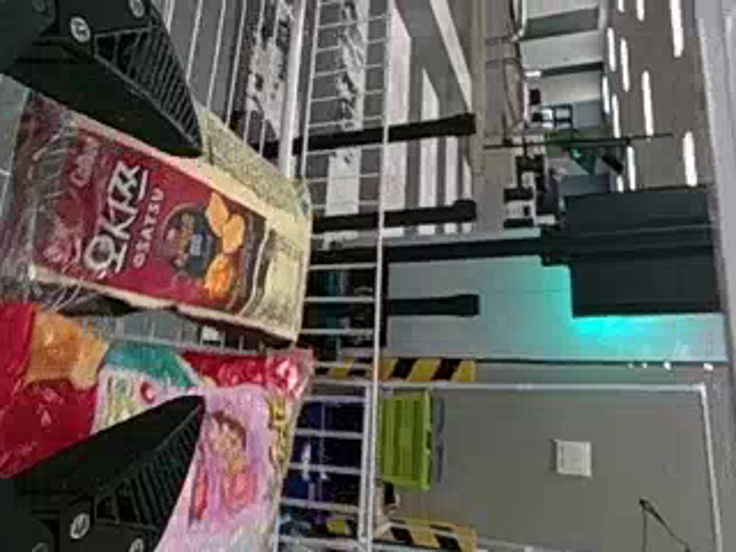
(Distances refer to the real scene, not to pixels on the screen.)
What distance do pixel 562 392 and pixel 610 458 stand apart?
281 millimetres

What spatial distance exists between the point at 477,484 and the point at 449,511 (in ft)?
0.527

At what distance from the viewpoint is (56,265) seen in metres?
0.208

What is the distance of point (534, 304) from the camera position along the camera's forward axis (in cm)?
198.3

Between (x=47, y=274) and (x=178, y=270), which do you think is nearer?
(x=47, y=274)

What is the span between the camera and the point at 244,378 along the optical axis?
32.8 cm

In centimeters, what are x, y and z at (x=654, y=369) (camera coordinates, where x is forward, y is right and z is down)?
(180.0, 107.2, 34.9)

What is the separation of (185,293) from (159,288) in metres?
0.015

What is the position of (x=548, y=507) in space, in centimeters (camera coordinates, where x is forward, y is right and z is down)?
(179.8, 66.6, 85.3)

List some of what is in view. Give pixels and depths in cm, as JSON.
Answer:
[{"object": "red-and-cream snack bag", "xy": [166, 247], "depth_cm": 24.6}]

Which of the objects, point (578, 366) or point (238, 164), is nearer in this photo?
point (238, 164)

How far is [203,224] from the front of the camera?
264 millimetres

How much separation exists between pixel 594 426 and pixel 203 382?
1831mm

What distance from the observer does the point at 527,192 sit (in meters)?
9.244

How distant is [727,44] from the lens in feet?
1.132

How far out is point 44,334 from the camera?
19.9 cm

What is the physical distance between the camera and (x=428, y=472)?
175.1 cm

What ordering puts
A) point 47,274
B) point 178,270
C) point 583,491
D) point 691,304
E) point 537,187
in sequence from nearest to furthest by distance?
1. point 47,274
2. point 178,270
3. point 691,304
4. point 583,491
5. point 537,187
